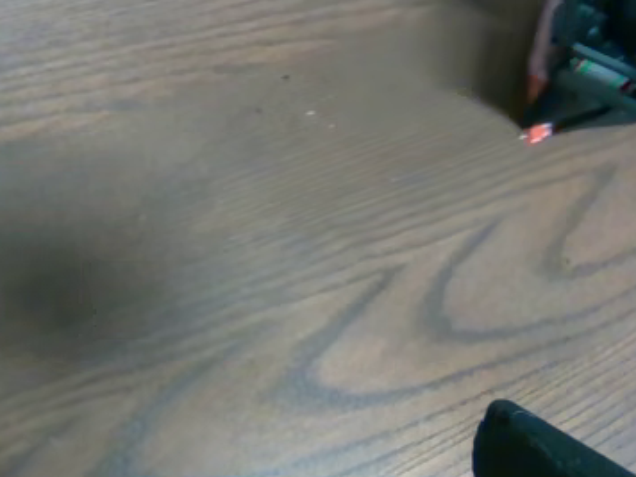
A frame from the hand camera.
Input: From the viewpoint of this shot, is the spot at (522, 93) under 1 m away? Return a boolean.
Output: true
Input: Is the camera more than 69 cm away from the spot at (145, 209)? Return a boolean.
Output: false
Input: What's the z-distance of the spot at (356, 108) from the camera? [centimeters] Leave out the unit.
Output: 43.5
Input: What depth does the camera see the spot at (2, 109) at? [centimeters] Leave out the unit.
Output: 36.4
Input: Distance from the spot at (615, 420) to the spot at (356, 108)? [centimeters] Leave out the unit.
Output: 26.1
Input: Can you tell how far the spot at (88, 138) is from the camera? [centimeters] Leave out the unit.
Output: 37.1
